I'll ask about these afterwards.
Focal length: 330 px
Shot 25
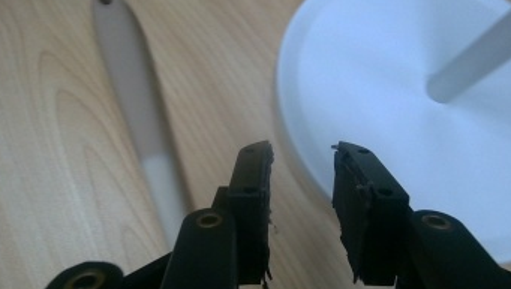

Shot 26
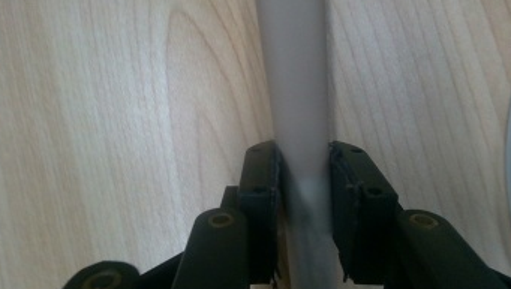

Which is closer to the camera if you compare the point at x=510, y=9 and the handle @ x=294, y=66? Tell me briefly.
The handle @ x=294, y=66.
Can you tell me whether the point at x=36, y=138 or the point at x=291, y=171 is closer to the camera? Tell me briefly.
The point at x=291, y=171 sits closer.
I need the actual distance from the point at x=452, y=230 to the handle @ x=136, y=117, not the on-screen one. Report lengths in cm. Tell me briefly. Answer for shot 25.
About 16.6 centimeters, straight-line.
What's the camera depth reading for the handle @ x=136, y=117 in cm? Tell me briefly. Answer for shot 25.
18.7 centimeters or so.
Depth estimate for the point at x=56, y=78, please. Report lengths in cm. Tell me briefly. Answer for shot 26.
About 11.8 centimeters.
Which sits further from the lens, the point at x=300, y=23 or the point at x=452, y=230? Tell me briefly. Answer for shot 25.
The point at x=300, y=23 is farther.
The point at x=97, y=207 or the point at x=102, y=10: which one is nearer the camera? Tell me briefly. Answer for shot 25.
The point at x=97, y=207, I think.
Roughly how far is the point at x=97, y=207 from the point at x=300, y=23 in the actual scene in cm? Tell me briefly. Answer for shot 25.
About 16.0 centimeters apart.
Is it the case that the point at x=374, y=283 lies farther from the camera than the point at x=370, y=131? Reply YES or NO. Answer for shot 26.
NO
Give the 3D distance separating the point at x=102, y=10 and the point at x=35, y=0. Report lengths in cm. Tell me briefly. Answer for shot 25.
Roughly 4.9 centimeters in a straight line.
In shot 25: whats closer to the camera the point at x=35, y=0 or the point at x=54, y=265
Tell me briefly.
That's the point at x=54, y=265.
